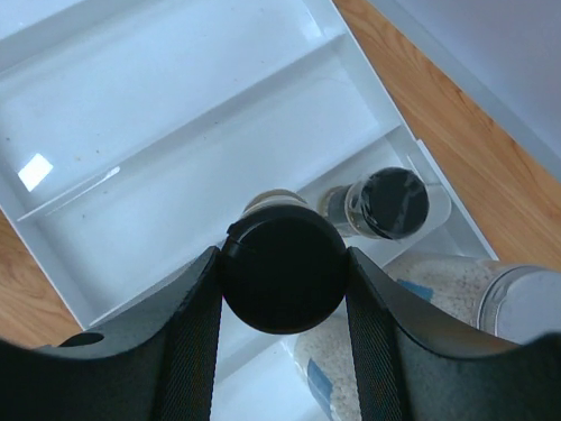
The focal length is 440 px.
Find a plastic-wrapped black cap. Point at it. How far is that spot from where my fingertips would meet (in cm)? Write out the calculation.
Where the fingertips would meet: pixel (285, 258), depth ≈ 14.9 cm
Plastic-wrapped black cap: pixel (395, 198), depth ≈ 24.3 cm
Ahead = object depth - fingertip depth = 24.3 - 14.9 = 9.4 cm
Right of the fingertips ≈ 6.1 cm
Down from the fingertips ≈ -2.1 cm
Total distance = √(ahead² + right² + down²) = √(9.4² + 6.1² + (-2.1)²) = 11.4 cm
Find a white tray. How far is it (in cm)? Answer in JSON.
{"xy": [130, 85], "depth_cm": 31.9}
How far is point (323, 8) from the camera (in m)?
0.329
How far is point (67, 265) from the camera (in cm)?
30.2
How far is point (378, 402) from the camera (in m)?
0.094
